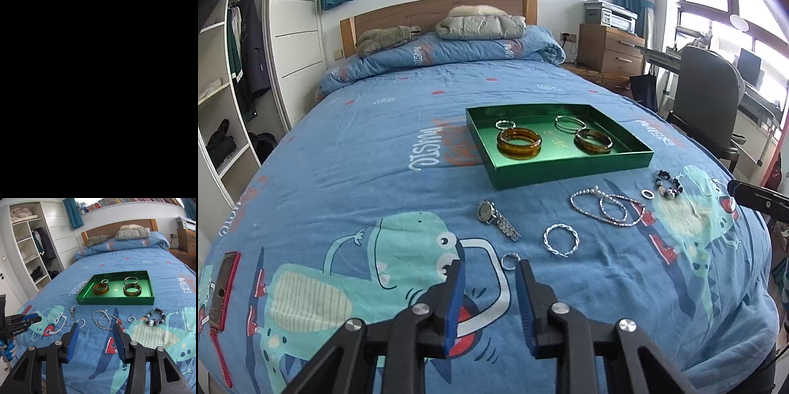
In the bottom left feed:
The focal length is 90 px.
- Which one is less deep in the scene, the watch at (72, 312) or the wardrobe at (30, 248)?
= watch
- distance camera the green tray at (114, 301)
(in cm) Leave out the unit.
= 31.8
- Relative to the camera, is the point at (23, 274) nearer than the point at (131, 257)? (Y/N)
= N
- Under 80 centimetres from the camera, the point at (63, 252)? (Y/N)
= N
